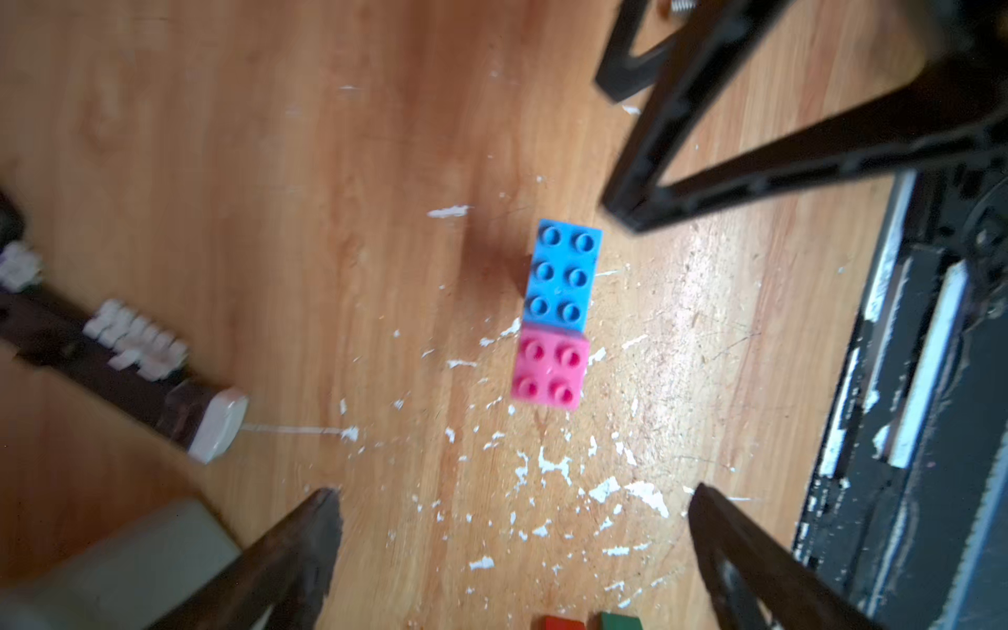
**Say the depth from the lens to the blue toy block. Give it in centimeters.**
16.8 cm

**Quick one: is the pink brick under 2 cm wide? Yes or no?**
no

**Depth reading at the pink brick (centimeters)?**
15.8 cm

